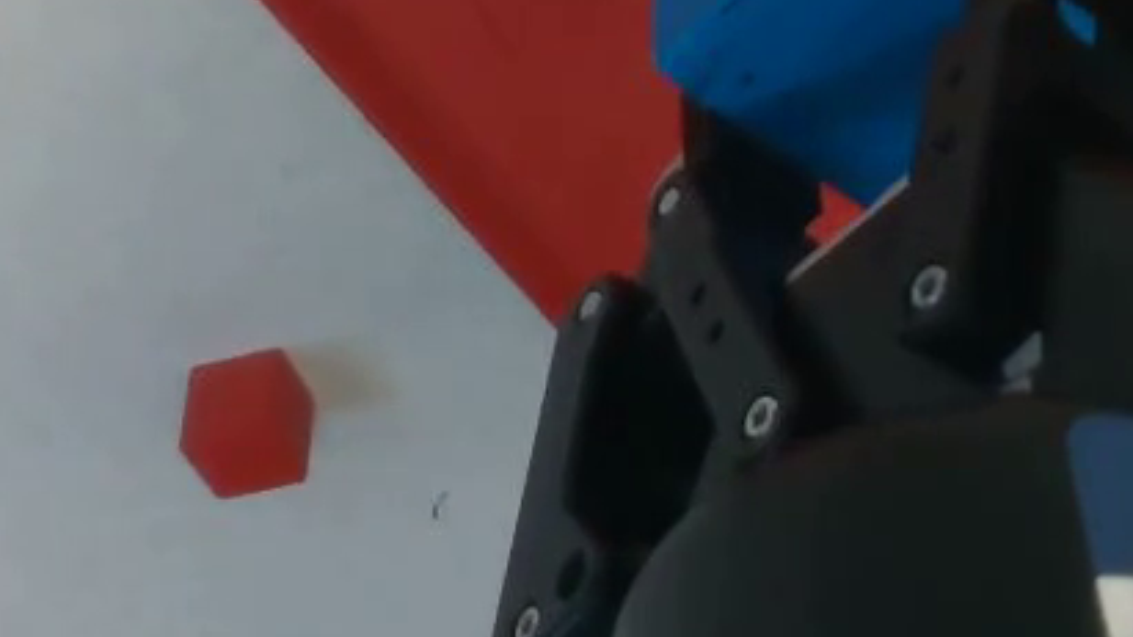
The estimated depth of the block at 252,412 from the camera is 487 millimeters.
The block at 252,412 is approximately 41 millimeters in width.
